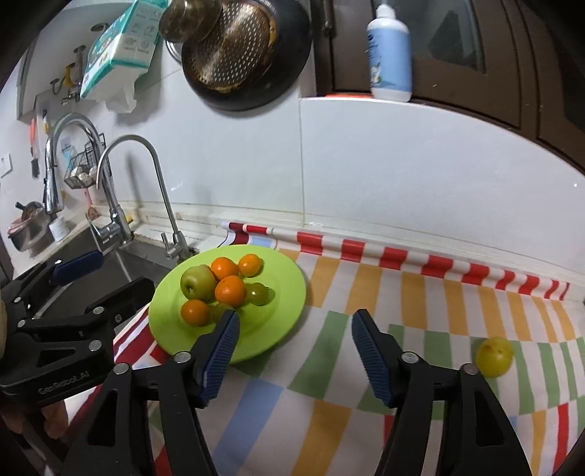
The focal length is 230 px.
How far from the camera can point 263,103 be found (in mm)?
278

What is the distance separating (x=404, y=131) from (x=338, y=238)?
18.7 centimetres

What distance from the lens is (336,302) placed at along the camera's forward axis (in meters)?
0.287

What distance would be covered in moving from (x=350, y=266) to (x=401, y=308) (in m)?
0.109

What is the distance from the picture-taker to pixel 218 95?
0.868 ft

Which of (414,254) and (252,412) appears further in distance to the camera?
(414,254)

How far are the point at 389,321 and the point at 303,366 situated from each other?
11.9cm

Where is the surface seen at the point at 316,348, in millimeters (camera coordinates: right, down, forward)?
(23, 105, 232)

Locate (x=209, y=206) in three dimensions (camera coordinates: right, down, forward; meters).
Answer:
(-0.181, -0.096, 0.442)

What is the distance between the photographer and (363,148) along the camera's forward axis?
0.905 feet

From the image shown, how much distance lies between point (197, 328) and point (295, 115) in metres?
0.316

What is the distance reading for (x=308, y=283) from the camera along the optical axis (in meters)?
0.319

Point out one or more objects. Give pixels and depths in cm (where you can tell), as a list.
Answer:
- yellow-green fruit [494,357]
- lime green plate [278,293]: 29.4 cm
- green apple [197,283]: 26.6 cm

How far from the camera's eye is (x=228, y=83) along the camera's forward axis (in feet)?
0.796

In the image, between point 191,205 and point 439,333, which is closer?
point 439,333

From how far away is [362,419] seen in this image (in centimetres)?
15.8

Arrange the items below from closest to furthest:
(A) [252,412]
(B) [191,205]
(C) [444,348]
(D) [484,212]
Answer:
(A) [252,412]
(C) [444,348]
(D) [484,212]
(B) [191,205]

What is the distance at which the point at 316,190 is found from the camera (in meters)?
0.340
